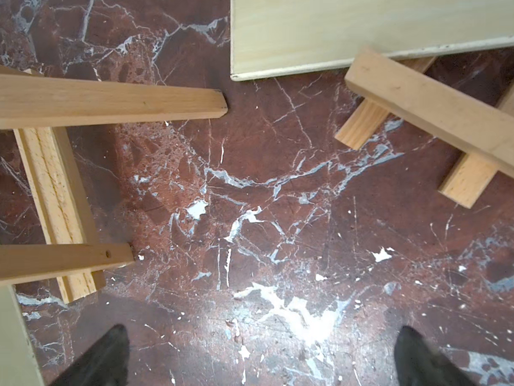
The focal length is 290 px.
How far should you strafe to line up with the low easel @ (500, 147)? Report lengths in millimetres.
125 millimetres to the right
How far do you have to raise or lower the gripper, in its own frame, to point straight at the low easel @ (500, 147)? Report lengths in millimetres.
33 millimetres up
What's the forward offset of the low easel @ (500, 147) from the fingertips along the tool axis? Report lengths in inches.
3.1 inches
